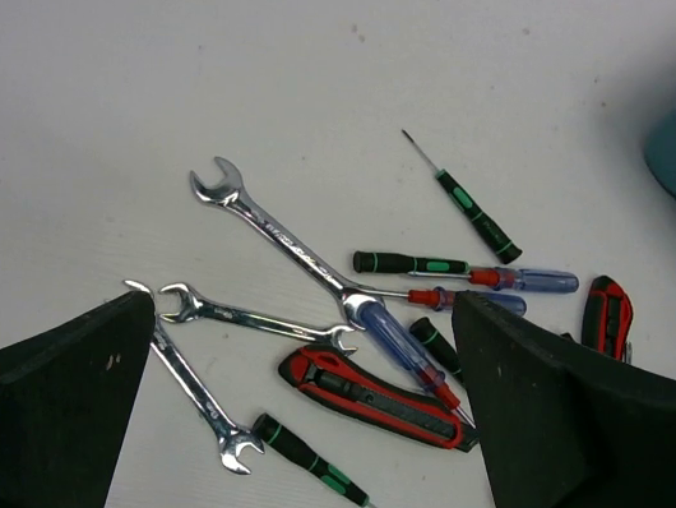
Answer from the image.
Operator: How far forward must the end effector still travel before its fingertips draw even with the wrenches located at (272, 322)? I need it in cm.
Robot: 10.7 cm more.
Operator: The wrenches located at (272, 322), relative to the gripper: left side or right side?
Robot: It's left for the wrenches located at (272, 322).
